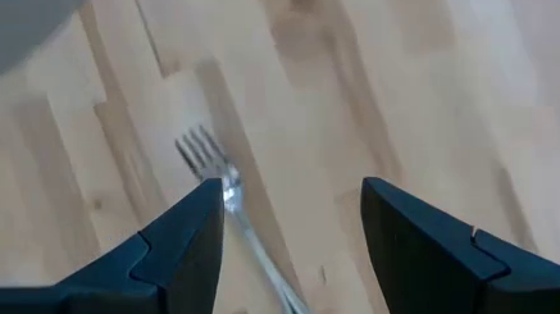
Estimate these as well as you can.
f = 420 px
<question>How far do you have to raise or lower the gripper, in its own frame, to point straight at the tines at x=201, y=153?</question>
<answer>2.8 inches down.</answer>
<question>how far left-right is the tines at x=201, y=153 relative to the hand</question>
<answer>2.2 inches to the left.</answer>
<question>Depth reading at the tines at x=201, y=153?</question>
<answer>12.3 inches.</answer>
